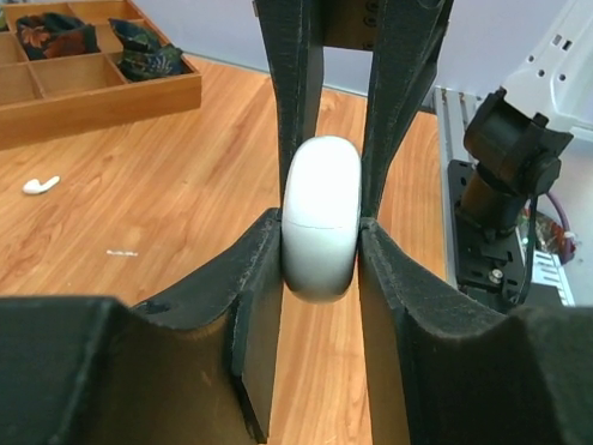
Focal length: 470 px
Q: Tell me the gap between the fingertips and the case.
A: 3.1 cm
B: 1.2 cm
C: 1.9 cm
A: A
